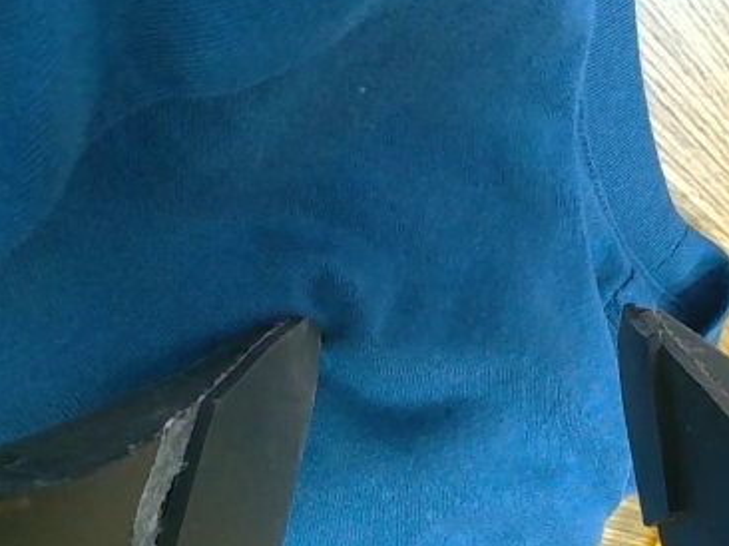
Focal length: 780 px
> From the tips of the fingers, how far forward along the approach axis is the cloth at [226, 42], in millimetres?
12 millimetres
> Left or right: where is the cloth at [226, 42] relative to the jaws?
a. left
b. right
a
